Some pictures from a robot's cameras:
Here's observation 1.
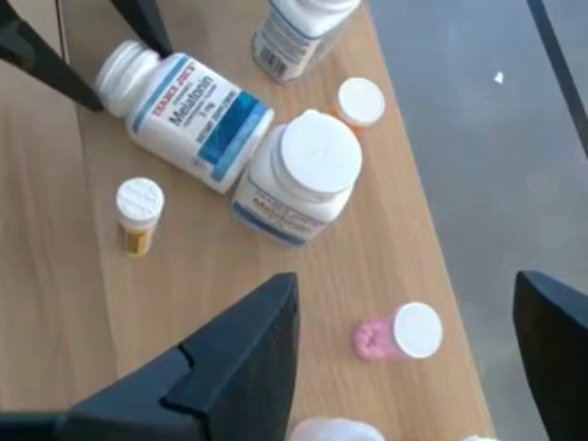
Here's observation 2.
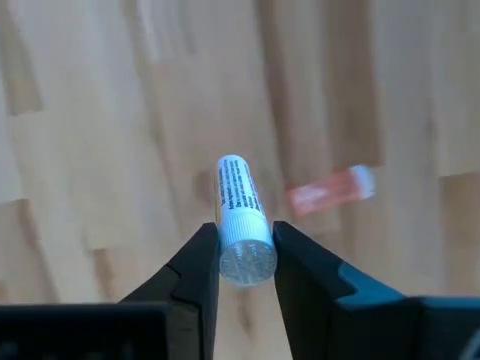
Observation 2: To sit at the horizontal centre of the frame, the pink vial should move left.
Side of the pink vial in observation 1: right.
